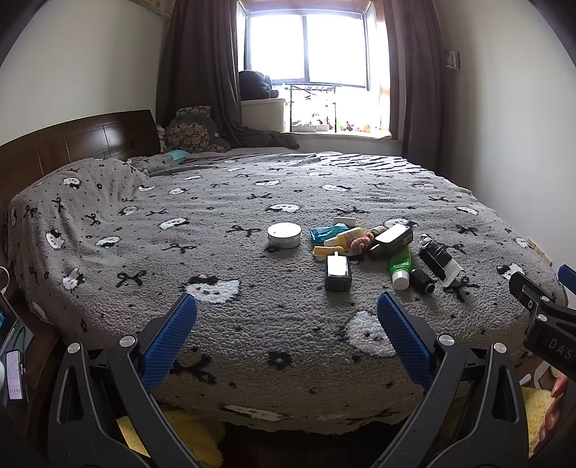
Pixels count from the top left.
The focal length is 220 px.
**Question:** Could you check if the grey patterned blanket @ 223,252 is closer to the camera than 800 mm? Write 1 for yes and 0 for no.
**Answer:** 1

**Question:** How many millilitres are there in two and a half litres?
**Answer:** There are 2,500 millilitres in two and a half litres.

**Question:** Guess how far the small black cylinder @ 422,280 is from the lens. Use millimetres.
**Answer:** 292 mm

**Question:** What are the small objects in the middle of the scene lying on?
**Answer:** They are lying on the bedspread.

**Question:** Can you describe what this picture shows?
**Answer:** A robot gripper's black fingers reach toward a bed with a patterned cover, where a group of small objects lies in front of a bright window with dark curtains.

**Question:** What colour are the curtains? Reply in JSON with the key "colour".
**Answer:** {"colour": "dark brown"}

